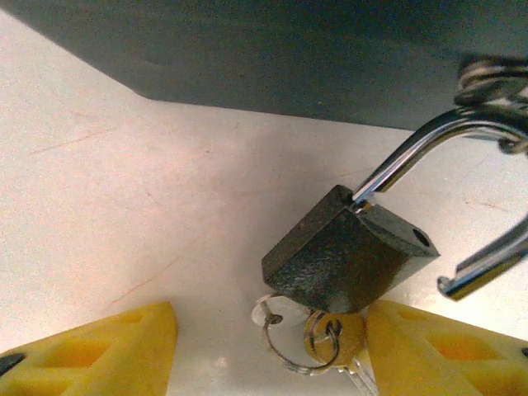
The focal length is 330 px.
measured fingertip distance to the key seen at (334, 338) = 2 cm.
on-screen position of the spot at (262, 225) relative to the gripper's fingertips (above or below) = Above.
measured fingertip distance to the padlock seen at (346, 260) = 4 cm.
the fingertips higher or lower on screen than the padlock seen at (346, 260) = Lower.
